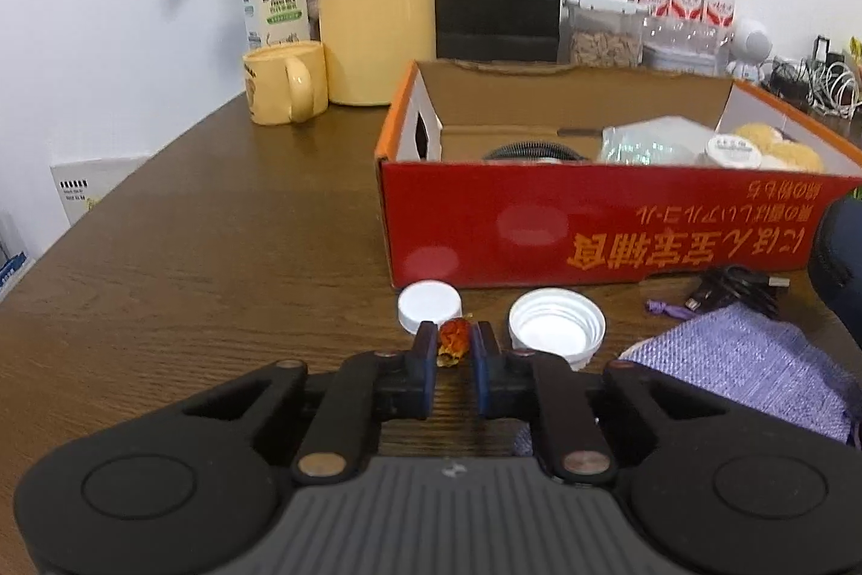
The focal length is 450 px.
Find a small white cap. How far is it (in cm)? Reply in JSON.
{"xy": [430, 306], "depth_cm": 20.4}
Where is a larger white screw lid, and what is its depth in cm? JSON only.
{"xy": [556, 324], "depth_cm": 18.7}
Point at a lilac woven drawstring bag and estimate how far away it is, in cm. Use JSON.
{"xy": [743, 361], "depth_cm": 15.4}
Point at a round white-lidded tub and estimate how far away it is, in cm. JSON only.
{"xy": [732, 151], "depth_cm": 24.9}
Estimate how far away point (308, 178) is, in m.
0.35
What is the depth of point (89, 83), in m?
0.74
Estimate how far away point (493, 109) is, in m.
0.41
